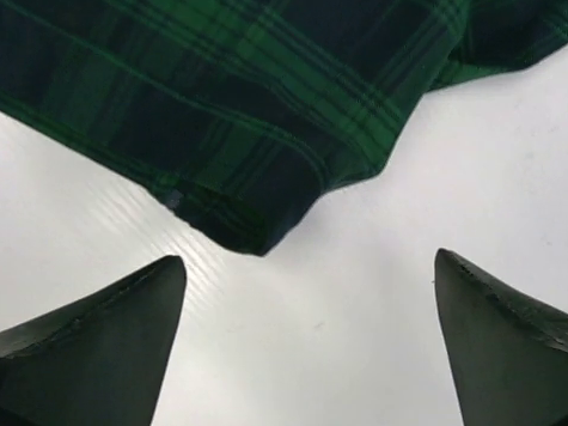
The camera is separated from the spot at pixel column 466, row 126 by 27.4 cm.
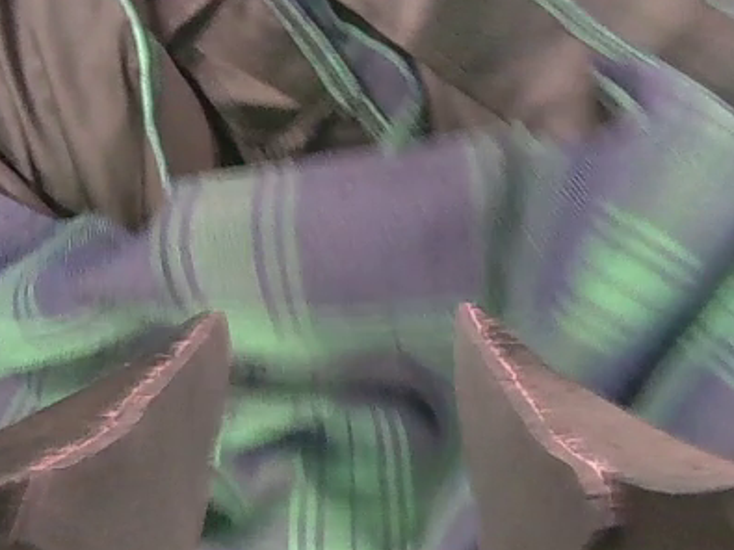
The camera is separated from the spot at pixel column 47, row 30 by 24.5 cm.
